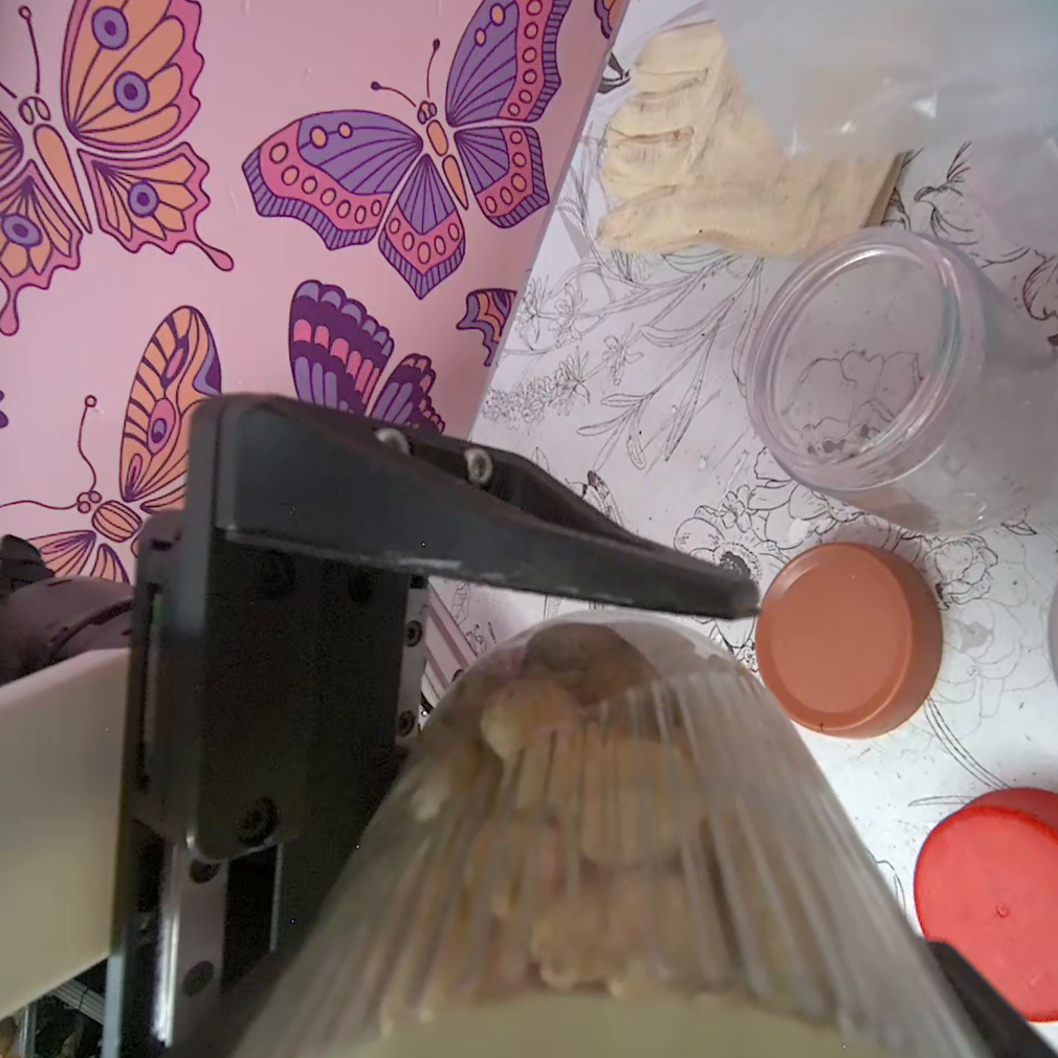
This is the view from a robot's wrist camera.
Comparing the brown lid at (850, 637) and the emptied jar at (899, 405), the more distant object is the brown lid.
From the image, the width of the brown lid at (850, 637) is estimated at 82 mm.
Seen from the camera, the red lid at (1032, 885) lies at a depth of 238 mm.
